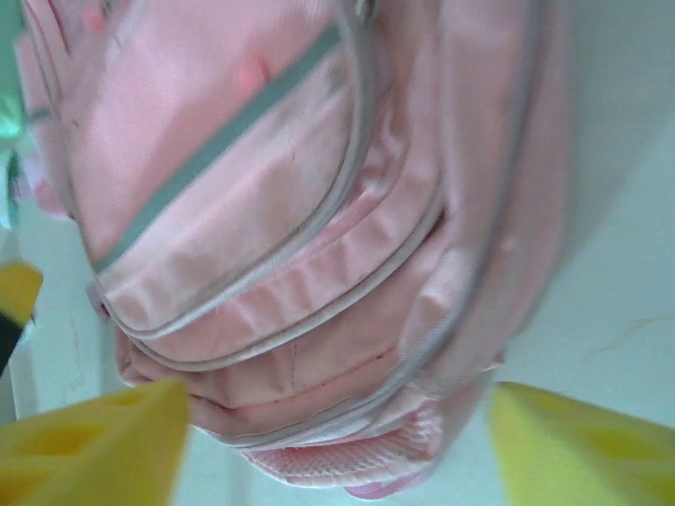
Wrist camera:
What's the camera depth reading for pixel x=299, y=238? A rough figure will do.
approximately 0.17 m

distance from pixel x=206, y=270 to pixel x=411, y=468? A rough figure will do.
approximately 0.12 m

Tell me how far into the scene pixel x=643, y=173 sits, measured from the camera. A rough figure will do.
approximately 0.16 m

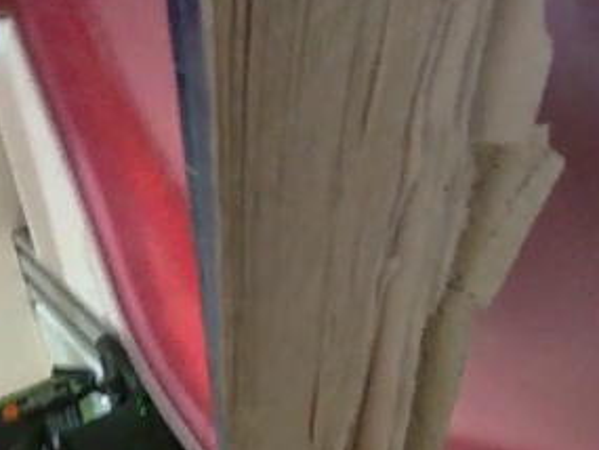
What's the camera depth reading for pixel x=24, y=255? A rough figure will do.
approximately 0.73 m

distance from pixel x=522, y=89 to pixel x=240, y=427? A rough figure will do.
approximately 0.03 m

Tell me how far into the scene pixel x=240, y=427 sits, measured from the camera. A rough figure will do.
approximately 0.06 m

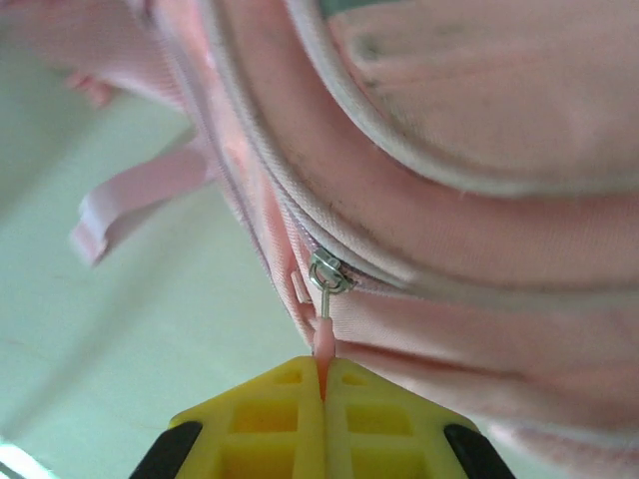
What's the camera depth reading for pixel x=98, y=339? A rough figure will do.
approximately 0.23 m

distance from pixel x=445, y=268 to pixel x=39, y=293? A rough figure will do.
approximately 0.25 m

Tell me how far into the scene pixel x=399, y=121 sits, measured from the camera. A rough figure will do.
approximately 0.10 m

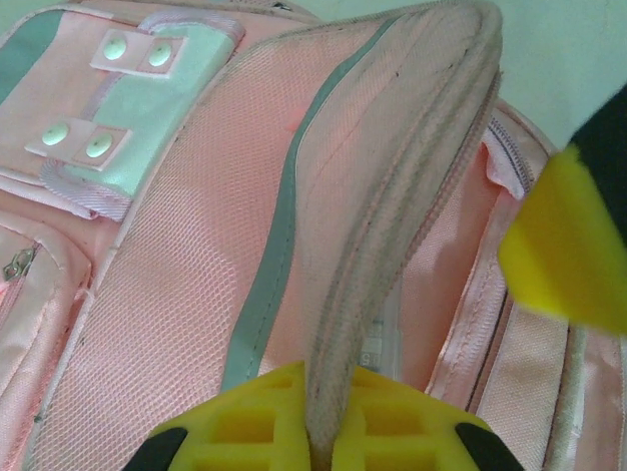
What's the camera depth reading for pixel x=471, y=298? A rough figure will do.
approximately 0.15 m

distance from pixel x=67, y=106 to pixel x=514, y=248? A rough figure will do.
approximately 0.23 m

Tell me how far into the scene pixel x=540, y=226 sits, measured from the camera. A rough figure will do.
approximately 0.08 m

